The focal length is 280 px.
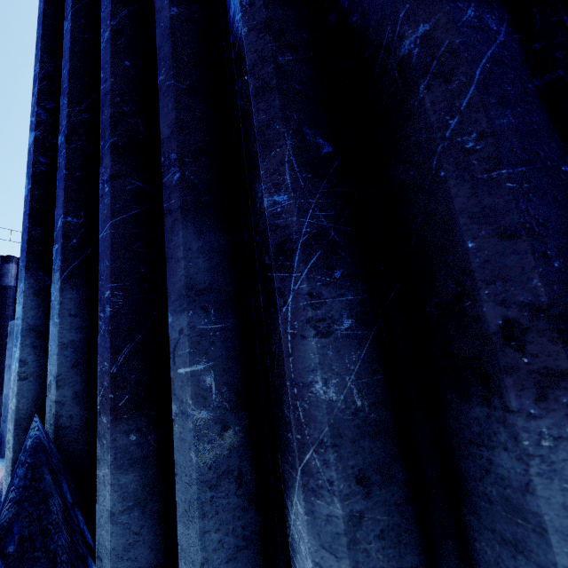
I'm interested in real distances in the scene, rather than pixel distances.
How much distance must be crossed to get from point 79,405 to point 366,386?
152cm

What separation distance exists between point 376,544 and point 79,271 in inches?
72.3

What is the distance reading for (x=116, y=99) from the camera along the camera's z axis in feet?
5.17

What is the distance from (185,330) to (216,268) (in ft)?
0.86

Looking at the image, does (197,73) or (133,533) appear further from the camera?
(197,73)

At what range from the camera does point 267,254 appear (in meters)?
0.94

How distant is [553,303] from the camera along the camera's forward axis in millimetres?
553

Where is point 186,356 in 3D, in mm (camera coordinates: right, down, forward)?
(-351, 261, 1026)

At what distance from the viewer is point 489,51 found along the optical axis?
0.70 metres

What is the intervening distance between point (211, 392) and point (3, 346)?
14.2 metres

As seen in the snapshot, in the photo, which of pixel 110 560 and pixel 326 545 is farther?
pixel 110 560

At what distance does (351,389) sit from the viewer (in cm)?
77

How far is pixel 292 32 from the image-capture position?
3.43 ft

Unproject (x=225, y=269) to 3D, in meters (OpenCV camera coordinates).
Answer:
(-0.23, -0.06, 1.13)

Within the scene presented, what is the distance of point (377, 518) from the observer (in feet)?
2.32

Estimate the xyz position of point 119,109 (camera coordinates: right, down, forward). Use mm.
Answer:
(-907, -961, 1564)

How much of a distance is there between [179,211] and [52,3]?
114 inches

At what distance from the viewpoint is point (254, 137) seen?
3.35 feet

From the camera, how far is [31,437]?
4.22 feet

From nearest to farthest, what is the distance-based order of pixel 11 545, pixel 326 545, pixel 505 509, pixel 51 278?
pixel 505 509 → pixel 326 545 → pixel 11 545 → pixel 51 278

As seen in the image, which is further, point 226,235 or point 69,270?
point 69,270

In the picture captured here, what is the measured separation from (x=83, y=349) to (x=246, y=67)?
1.58 meters

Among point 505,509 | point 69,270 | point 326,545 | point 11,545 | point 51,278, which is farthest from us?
point 51,278
